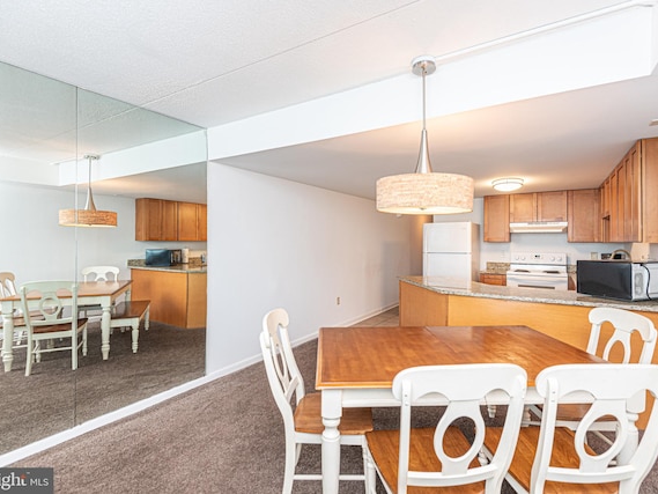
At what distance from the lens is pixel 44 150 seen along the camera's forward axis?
2.23 meters

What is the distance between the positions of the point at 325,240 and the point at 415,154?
2.15m

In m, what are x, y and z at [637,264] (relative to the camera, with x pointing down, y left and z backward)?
(0.12, -2.15, -2.17)

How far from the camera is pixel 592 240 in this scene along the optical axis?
13.9ft

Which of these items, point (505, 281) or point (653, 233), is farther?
point (505, 281)

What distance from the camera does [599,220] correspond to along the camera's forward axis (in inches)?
164

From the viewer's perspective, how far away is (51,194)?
2237 millimetres

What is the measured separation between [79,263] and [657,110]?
12.6 ft

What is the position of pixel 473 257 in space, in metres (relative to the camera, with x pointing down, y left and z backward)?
(0.15, -2.18, -4.81)

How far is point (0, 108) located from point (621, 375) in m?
3.30

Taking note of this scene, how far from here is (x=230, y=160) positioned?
314 cm

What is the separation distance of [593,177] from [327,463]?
412cm

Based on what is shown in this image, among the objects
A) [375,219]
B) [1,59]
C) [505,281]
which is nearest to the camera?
[1,59]

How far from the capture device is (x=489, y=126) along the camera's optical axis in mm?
2157

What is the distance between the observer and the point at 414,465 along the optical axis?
1.24m

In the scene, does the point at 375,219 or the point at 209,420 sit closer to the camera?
the point at 209,420

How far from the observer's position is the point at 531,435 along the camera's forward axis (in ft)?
4.63

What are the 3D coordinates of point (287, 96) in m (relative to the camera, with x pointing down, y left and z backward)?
(-1.12, 0.30, -2.46)

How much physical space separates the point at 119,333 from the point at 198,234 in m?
1.02

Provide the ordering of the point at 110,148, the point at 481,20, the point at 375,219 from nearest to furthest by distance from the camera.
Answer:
the point at 481,20, the point at 110,148, the point at 375,219

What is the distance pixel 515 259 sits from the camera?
492 cm

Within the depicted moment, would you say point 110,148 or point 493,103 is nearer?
point 493,103

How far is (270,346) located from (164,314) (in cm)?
181
